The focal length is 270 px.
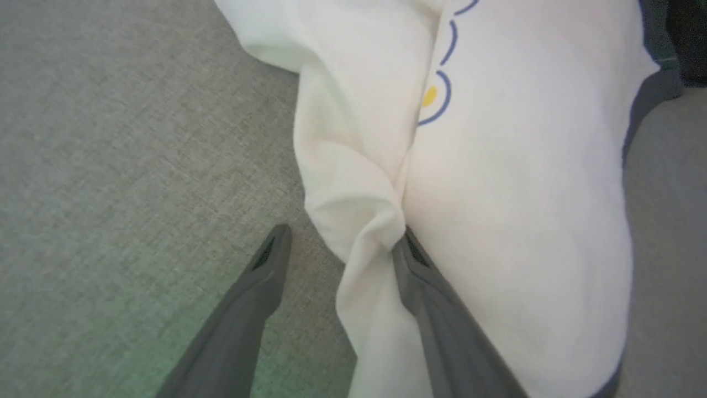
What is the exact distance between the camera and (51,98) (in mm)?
99

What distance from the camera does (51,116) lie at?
0.097 meters

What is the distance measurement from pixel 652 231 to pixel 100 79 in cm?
26.1

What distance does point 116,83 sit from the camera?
0.104 metres

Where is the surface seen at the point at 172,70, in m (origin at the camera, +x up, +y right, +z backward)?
(0.051, -0.073, -0.109)

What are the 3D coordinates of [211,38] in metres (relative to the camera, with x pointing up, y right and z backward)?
(0.068, -0.061, -0.116)

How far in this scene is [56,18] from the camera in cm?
11.1

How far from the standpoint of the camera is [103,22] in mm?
113

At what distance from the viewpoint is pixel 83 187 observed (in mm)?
92

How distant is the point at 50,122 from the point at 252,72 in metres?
0.077

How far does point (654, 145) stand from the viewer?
0.146 m

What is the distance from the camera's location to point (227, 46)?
11.6 cm

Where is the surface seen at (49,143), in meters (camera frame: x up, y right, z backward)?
(0.019, -0.110, -0.094)

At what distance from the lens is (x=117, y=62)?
0.107 metres
